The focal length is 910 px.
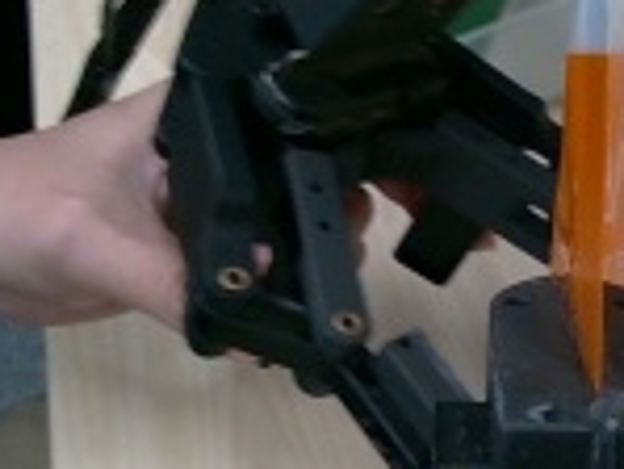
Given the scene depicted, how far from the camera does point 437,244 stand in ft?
0.797

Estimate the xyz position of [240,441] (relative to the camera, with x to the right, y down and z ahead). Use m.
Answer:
(-0.022, 0.068, 0.302)

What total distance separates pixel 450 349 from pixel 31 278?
0.129 metres

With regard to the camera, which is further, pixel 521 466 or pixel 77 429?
pixel 77 429

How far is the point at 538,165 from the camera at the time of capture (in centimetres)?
22.5

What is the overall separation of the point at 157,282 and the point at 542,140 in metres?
0.105

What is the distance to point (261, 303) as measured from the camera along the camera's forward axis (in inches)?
7.20

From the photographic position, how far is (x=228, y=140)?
200 mm

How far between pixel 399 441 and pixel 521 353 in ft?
0.306

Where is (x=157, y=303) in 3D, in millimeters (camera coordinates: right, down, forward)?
(-39, 18, 246)

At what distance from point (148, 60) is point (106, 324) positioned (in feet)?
0.585

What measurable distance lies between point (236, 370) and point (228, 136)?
14.1 cm

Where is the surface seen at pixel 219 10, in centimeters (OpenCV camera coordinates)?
(-1.9, -4.9, 20.8)

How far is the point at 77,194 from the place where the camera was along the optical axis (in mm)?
253

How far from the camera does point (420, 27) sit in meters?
0.205

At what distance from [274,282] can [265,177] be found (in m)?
0.025

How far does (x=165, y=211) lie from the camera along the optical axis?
249mm

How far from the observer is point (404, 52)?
217 millimetres

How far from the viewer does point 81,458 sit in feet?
1.047
